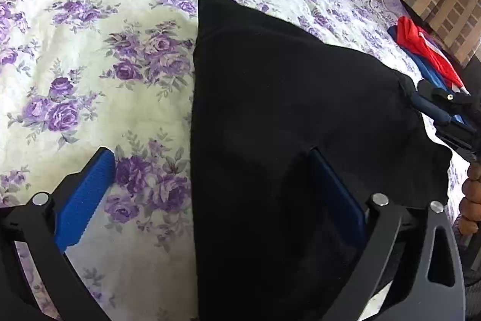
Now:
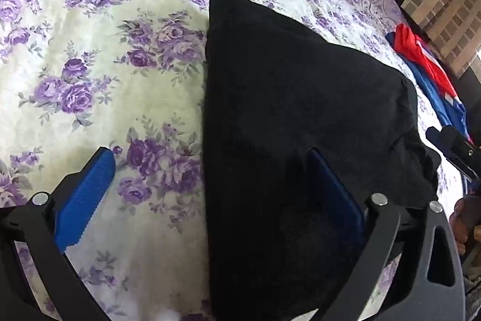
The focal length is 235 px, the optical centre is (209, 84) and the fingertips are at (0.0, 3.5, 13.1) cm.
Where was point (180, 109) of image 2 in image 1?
[166, 124]
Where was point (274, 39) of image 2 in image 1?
[262, 42]
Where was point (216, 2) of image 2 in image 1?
[204, 8]
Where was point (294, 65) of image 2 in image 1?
[289, 69]
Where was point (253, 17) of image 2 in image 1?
[243, 22]
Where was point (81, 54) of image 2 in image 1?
[67, 72]
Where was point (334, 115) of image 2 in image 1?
[333, 116]
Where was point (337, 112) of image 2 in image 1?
[335, 115]
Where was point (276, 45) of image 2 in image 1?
[265, 49]
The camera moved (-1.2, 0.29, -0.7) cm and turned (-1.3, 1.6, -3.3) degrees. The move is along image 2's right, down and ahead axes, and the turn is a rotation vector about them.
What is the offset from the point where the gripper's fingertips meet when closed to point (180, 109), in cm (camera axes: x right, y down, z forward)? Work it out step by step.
In image 1: (166, 124)
Lens distortion: small
With the camera's turn undone = (166, 124) rotated by (1.3, -1.6, 3.3) degrees = (157, 116)
Parallax in x = 157 - 180 = -23 px
Pixels from centre = 157 - 209 = -52 px
Depth = (focal length · move right - pixels from centre · move ahead) / parallax = (235 · (-1.2) - (-52) · (-0.7)) / (-23) = (-282 - 36.4) / (-23) = -318.4 / (-23) = 13.8 cm
Right of the camera = (x - centre x) · depth / focal length = (180 - 209) · 13.8 / 235 = -1.7 cm
Down from the camera = (y - centre y) · depth / focal length = (109 - 84) · 13.8 / 235 = 1.5 cm
Offset = (right, down, depth) - fingertips = (-1.7, 1.5, 13.8) - (0.0, 3.5, 13.1) = (-1.7, -2.0, 0.7) cm
Would closing now pinch that exact spot? maybe
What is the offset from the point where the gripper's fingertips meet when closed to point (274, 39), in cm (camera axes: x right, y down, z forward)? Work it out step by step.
In image 1: (262, 42)
Lens distortion: small
With the camera's turn undone = (262, 42) rotated by (1.3, -1.6, 3.3) degrees = (258, 40)
Parallax in x = 258 - 274 = -16 px
Pixels from centre = 258 - 209 = 49 px
Depth = (focal length · move right - pixels from centre · move ahead) / parallax = (235 · (-1.2) - 49 · (-0.7)) / (-16) = (-282 - (-34.3)) / (-16) = -247.7 / (-16) = 15.5 cm
Right of the camera ≈ 4.4 cm
Down from the camera ≈ -3.1 cm
Offset = (right, down, depth) - fingertips = (4.4, -3.1, 15.5) - (0.0, 3.5, 13.1) = (4.4, -6.6, 2.4) cm
Would closing now pinch that exact spot? no
